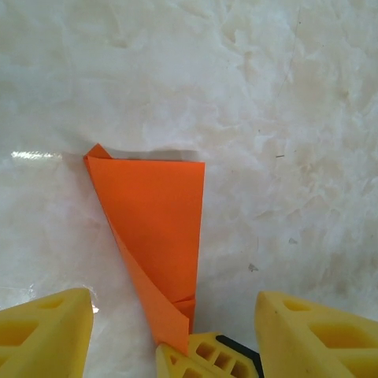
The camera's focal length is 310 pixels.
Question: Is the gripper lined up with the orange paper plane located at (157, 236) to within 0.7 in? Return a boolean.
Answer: False

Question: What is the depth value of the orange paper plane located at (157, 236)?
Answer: 7.9 in.

